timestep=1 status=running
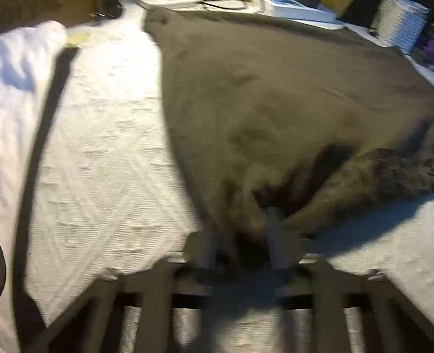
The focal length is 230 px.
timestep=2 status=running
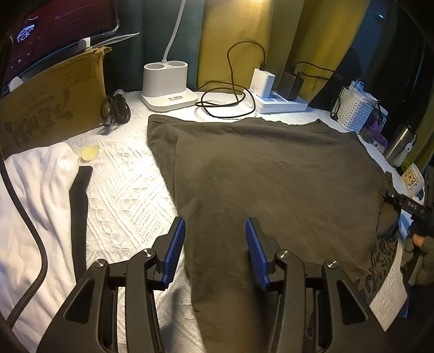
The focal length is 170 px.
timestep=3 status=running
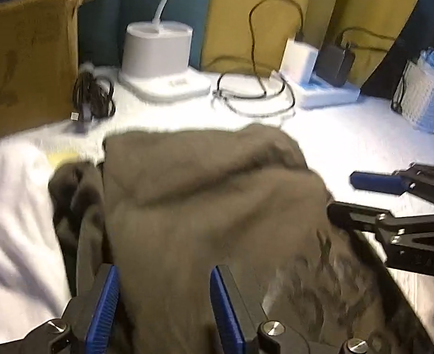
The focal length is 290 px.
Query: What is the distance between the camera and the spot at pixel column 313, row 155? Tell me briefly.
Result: It's roughly 13.0 in from the lens.
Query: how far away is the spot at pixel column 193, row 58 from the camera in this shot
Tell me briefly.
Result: The camera is 16.6 in from the spot at pixel column 193, row 58.
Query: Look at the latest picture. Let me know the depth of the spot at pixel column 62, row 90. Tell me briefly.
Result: About 10.2 in from the camera.
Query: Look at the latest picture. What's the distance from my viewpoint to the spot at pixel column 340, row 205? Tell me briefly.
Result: Around 7.6 in.
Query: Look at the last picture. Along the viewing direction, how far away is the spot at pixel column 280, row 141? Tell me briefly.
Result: It's about 9.2 in away.
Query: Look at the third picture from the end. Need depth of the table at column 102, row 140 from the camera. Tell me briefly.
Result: 6.0 in from the camera.
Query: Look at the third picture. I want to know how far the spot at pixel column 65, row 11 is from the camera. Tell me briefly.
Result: The depth is 8.1 in.
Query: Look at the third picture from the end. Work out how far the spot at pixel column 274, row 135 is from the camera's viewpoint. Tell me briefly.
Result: Roughly 5.8 in from the viewpoint.
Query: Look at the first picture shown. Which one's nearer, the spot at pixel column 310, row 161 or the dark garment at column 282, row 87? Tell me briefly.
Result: The spot at pixel column 310, row 161.
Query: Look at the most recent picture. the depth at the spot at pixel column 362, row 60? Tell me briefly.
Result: Roughly 18.6 in.
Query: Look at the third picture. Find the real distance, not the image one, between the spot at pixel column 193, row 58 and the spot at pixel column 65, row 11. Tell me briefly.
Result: It's about 9.4 in.
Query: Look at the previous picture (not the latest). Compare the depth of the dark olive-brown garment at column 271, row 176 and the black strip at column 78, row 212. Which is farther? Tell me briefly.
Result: It would be the dark olive-brown garment.
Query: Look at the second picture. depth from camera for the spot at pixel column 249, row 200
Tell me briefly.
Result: Roughly 6.4 in.
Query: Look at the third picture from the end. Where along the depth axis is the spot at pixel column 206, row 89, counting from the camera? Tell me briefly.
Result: The spot at pixel column 206, row 89 sits about 6.7 in away.
